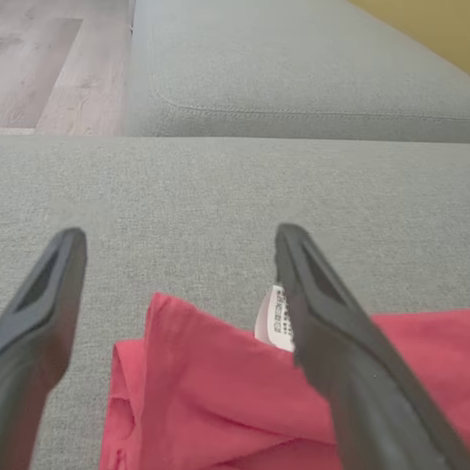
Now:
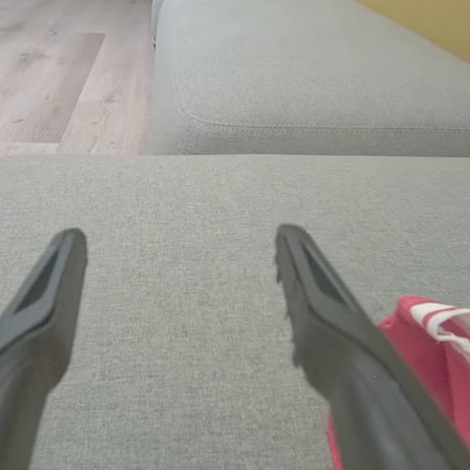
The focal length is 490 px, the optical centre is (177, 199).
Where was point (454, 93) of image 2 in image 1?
[421, 81]
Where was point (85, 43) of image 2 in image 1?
[62, 29]
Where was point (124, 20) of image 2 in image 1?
[101, 6]
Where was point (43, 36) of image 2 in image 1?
[19, 21]
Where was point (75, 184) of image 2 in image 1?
[47, 163]
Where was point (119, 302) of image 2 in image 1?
[88, 273]
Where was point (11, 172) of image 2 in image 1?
out of view
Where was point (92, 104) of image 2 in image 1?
[68, 90]
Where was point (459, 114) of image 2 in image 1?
[425, 101]
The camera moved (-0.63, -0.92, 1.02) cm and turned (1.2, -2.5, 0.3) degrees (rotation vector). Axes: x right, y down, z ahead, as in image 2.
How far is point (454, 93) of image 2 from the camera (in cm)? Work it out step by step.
Match in image 1: (421, 81)
Lens distortion: small
With the camera's turn undone = (421, 81) rotated by (-1.2, 2.5, -0.3) degrees = (446, 88)
Shift in x = 446 - 454 = -8 px, too small to triangulate
Depth ≈ 68.7 cm
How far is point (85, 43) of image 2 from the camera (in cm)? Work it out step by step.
Match in image 1: (62, 29)
Lens distortion: small
With the camera's turn undone = (62, 29) rotated by (-1.2, 2.5, -0.3) degrees = (84, 42)
Shift in x = 84 - 85 = -1 px, too small to triangulate
Depth ≈ 219.0 cm
